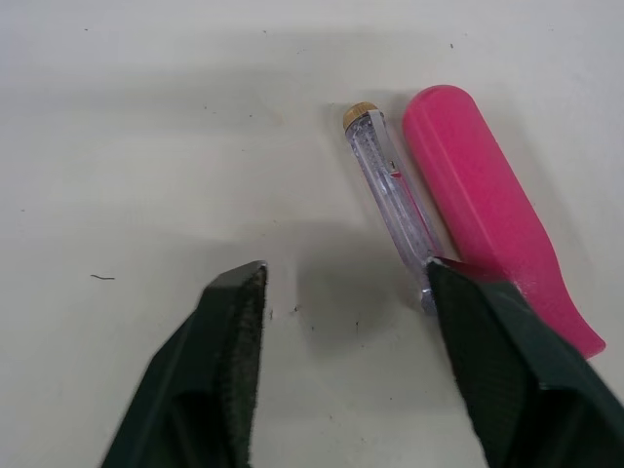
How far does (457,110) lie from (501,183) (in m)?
0.03

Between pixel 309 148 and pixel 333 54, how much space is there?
3.8 centimetres

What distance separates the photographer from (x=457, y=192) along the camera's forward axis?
0.11m

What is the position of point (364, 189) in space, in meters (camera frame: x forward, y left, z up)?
(0.121, -0.015, 0.015)

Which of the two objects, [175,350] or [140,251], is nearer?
[175,350]

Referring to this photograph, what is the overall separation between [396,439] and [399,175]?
7.2cm

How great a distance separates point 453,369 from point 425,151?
0.211 ft

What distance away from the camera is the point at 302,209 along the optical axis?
4.64 inches

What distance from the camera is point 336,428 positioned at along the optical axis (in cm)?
9.7

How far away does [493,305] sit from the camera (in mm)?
70

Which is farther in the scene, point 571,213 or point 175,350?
point 571,213

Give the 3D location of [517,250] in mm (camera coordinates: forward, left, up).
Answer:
(106, -56, -4)

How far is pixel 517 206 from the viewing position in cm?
11.1

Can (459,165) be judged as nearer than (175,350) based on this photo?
No

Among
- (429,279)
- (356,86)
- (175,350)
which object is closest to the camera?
(175,350)

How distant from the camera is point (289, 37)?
136 millimetres

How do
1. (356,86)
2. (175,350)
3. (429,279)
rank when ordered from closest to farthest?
(175,350) → (429,279) → (356,86)

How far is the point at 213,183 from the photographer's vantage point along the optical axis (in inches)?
4.64

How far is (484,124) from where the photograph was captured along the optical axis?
119 mm

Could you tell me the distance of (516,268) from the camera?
0.342 ft

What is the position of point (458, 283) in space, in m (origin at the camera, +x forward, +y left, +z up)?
(0.089, -0.033, -0.011)

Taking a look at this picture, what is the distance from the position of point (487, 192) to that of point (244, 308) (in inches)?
3.03

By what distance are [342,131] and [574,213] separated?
0.08m
